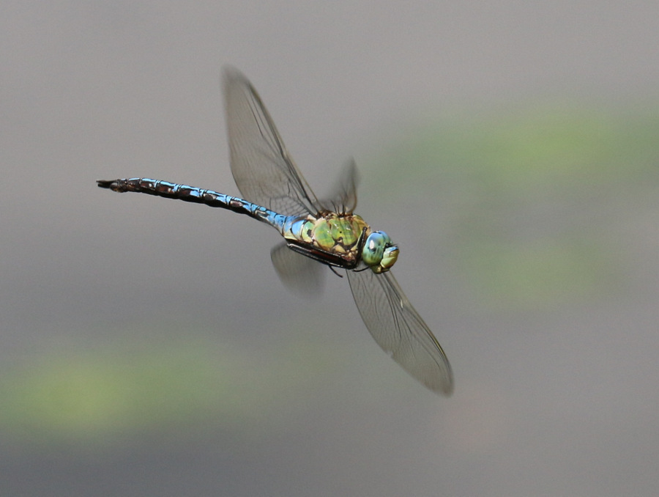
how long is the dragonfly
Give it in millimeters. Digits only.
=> 94
